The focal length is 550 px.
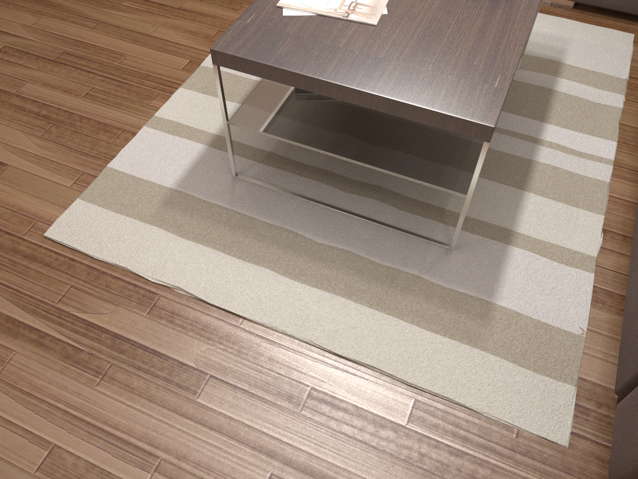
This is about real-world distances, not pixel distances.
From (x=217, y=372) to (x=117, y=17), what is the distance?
6.53 feet

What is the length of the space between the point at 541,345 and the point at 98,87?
2.05 meters

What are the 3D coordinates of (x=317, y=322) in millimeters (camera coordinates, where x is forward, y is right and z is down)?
(1717, -5, 257)

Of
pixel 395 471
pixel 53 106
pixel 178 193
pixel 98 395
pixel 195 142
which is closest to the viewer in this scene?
pixel 395 471

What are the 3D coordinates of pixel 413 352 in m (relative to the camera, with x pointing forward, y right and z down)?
(1.65, 0.28, 0.34)

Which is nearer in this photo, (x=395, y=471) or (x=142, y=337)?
(x=395, y=471)

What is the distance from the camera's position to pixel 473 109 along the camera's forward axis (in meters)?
1.48

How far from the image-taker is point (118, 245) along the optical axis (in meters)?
1.89

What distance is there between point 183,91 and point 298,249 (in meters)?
0.98

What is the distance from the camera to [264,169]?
2.11 m

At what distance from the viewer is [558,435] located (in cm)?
152

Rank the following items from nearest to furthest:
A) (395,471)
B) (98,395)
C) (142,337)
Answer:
1. (395,471)
2. (98,395)
3. (142,337)

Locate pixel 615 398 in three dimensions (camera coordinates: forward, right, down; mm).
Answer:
(1580, 847, 455)

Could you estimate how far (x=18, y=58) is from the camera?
8.33ft

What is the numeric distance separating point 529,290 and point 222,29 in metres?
1.87

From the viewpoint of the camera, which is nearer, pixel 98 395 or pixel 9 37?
pixel 98 395

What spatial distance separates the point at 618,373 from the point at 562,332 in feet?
0.66

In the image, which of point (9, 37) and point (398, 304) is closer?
point (398, 304)

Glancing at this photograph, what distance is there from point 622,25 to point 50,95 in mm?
2697

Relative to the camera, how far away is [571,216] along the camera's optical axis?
198 centimetres

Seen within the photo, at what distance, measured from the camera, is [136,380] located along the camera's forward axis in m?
1.61

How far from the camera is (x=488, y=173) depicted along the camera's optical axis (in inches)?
82.4

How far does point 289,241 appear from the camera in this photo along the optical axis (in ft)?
6.25
